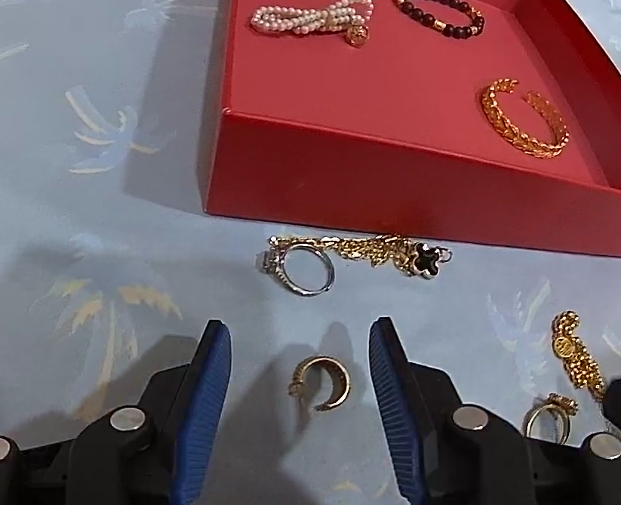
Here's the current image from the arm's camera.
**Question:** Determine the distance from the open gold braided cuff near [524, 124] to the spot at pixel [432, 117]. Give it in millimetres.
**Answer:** roughly 70 mm

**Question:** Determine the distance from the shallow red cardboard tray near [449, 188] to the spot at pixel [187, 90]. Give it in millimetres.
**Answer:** roughly 116 mm

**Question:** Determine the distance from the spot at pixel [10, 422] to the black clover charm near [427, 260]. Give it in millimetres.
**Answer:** roughly 154 mm

